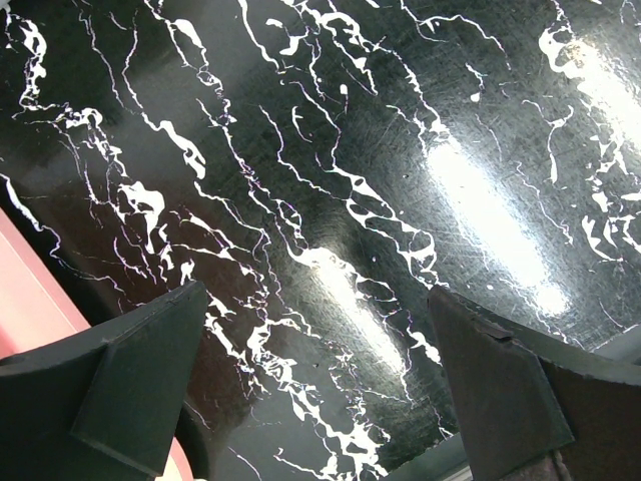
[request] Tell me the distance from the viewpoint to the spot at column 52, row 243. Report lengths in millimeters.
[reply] The camera is 320 mm from the spot at column 52, row 243.
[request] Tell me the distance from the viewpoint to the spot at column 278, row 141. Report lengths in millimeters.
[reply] The camera is 286 mm from the spot at column 278, row 141.
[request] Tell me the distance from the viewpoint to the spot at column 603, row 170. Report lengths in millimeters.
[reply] The camera is 261 mm from the spot at column 603, row 170.
